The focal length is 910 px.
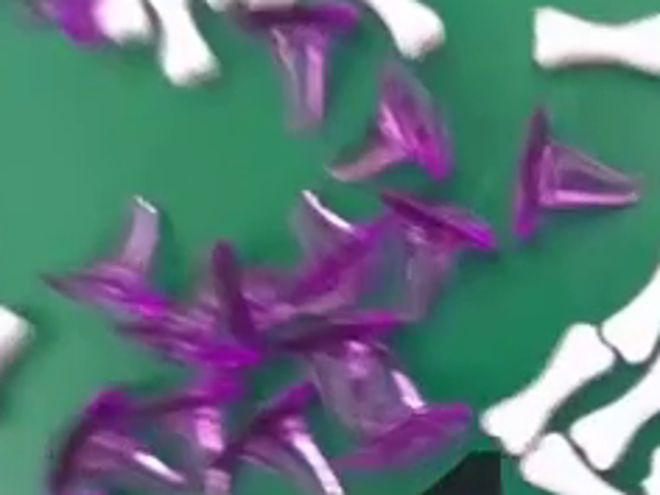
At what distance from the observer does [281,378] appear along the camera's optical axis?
167mm

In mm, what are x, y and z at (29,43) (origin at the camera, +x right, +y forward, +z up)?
(-57, 204, 40)

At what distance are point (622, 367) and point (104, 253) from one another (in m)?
0.101

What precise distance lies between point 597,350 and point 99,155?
104 millimetres

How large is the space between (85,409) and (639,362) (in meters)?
0.101

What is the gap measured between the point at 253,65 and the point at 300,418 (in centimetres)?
6.7

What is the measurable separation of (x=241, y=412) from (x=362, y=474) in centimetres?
2.5

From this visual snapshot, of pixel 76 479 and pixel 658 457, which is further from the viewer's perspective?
pixel 76 479

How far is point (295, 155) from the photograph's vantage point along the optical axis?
17.7 cm

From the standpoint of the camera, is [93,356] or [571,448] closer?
[571,448]

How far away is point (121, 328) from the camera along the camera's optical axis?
0.183m

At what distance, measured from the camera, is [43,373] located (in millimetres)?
190

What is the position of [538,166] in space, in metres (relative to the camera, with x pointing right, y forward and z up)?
(0.036, 0.157, 0.014)

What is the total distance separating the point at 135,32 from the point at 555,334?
101 millimetres

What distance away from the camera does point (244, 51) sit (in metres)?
0.185

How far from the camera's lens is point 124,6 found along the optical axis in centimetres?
19.4

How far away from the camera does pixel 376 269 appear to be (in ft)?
0.539

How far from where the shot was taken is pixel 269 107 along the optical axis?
18.1 centimetres

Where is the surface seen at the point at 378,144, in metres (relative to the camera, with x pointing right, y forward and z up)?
(0.010, 0.170, 0.019)

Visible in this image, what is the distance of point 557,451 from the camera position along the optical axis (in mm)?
146

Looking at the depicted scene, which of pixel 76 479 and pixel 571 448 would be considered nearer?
pixel 571 448
